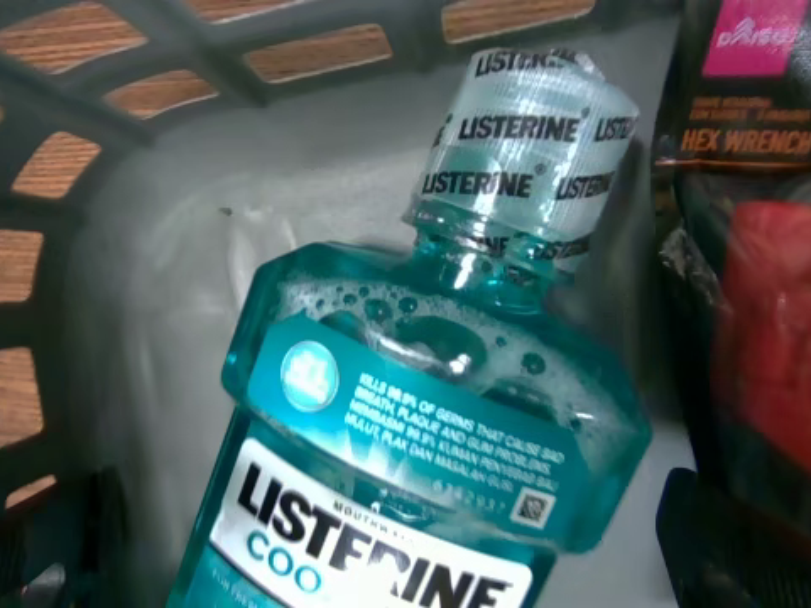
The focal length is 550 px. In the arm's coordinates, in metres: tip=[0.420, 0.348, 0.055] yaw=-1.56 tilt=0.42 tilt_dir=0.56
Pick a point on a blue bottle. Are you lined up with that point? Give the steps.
Blue bottle: pixel (436, 441)
Going straight down, the gripper lands at: (380, 499)
Error right in the picture ≈ 0.010 m
Error up in the picture ≈ 0.014 m
Picture right, in the arm's axes = (cos(yaw), sin(yaw)) = (cos(-1.56), sin(-1.56)) = (0.011, -1.000)
Picture up, in the arm's axes = (-sin(yaw), cos(yaw)) = (1.000, 0.011)
Move = error right × picture right + error up × picture up = 0.010 × (0.011, -1.000) + 0.014 × (1.000, 0.011) = (0.014, -0.010) m
New position = tip + move = (0.420, 0.348) + (0.014, -0.010) = (0.434, 0.338) m
Distance to move = √(0.014² + (-0.010)²) = 0.017 m
Lined up (within 0.02 m)? 0.017 < 0.02, so yes
